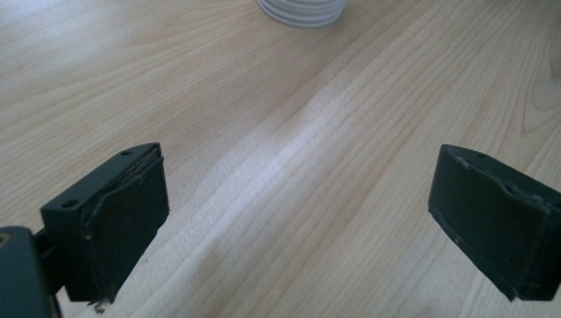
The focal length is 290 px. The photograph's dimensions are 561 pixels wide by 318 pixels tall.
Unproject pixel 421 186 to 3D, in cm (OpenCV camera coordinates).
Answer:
(8.2, 1.6, 16.7)

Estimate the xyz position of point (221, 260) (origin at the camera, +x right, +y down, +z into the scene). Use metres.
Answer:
(-0.028, 0.049, 0.138)

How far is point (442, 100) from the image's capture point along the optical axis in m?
0.199

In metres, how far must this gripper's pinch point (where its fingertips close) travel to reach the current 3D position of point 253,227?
0.053

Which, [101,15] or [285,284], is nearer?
[285,284]

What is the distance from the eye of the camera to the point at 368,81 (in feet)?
0.654

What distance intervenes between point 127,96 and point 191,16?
8.1 cm

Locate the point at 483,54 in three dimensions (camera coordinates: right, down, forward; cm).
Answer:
(16.0, -8.2, 22.5)

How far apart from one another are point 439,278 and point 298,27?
18.8 centimetres

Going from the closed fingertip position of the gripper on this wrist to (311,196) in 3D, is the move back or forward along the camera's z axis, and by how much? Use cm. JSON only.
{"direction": "forward", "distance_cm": 4.5}

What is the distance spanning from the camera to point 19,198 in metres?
0.141

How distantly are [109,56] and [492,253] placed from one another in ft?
0.724

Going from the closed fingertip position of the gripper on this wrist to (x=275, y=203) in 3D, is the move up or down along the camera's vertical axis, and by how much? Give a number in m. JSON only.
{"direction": "down", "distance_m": 0.022}

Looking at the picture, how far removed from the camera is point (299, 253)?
0.469 feet

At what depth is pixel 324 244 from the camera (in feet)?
0.479

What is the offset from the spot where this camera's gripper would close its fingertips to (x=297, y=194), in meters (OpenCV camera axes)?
(-0.001, 0.017, 0.045)

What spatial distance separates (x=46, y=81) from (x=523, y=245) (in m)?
0.234

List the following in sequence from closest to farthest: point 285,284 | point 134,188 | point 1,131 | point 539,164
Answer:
point 134,188 < point 285,284 < point 1,131 < point 539,164

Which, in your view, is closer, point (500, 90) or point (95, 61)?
point (95, 61)

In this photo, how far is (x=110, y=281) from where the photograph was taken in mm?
66

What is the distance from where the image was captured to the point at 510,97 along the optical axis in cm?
20.7

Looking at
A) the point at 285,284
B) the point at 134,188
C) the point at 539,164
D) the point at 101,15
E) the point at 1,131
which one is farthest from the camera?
the point at 101,15

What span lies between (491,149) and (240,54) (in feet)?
0.581

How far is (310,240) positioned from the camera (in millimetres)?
146

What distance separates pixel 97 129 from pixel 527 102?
287 millimetres

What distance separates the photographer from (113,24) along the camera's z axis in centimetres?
19.9

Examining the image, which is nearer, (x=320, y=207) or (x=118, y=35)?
(x=320, y=207)
